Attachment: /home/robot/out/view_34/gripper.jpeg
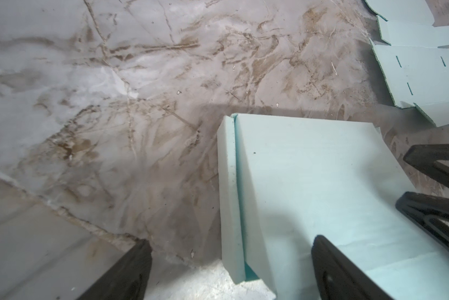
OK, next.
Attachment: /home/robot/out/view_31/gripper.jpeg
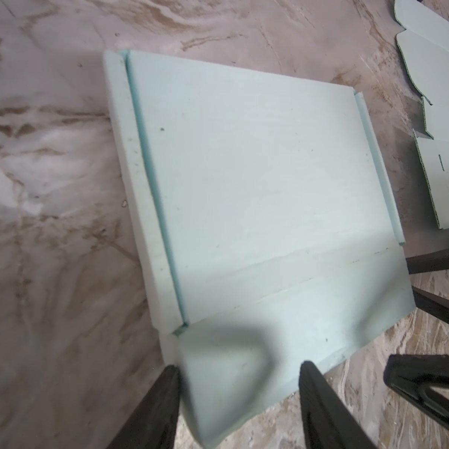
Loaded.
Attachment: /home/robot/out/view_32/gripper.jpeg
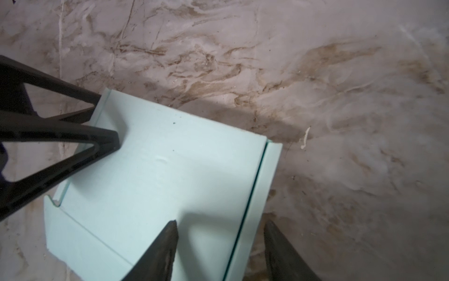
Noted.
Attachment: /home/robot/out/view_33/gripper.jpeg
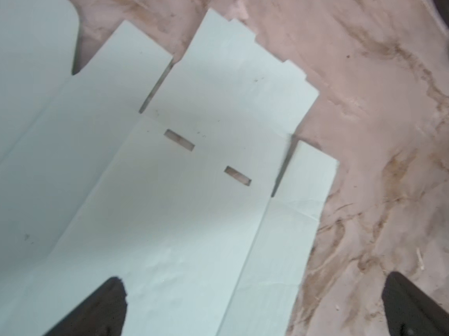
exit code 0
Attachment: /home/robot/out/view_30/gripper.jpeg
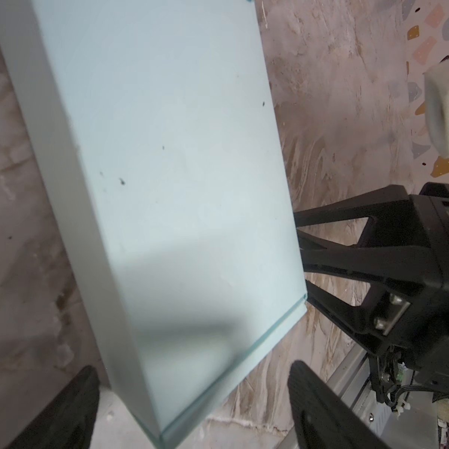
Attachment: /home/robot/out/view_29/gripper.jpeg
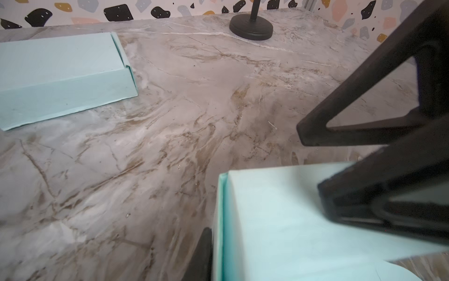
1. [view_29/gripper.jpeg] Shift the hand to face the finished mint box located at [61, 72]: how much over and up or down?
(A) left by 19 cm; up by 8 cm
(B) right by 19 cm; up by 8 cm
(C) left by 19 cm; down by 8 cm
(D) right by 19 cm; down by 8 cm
(A) left by 19 cm; up by 8 cm
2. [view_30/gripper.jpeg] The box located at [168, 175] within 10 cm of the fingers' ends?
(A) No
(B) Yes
(B) Yes
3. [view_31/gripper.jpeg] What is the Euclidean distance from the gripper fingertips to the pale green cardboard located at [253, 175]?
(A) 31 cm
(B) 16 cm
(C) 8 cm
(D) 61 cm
(C) 8 cm
